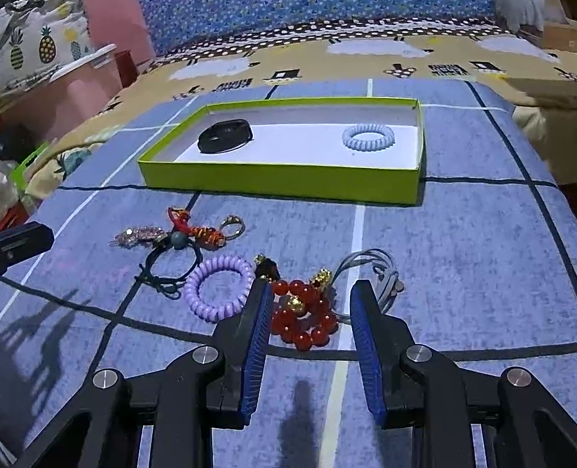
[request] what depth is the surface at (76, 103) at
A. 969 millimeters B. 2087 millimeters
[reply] A
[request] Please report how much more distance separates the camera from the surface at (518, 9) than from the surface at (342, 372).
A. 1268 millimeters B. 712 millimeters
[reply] B
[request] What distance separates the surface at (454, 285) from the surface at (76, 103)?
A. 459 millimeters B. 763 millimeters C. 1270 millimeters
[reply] C
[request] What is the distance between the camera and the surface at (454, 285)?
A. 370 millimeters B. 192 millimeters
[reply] B
